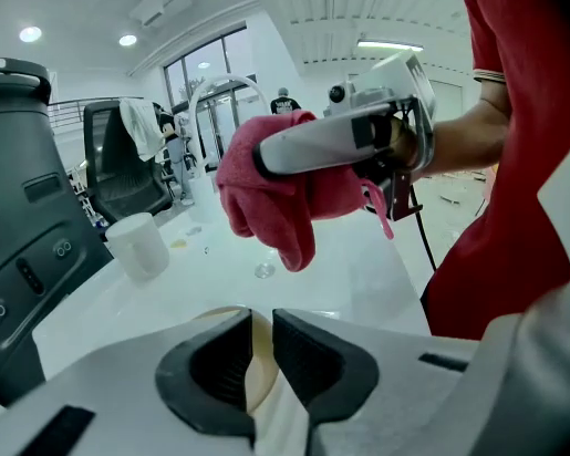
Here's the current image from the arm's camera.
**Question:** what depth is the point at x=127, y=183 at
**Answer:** 59.9 cm

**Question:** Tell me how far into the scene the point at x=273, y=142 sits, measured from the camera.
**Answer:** 8.7 cm

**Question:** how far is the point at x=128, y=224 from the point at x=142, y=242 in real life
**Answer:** 4.5 cm

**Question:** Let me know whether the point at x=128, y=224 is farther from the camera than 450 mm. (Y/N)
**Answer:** N

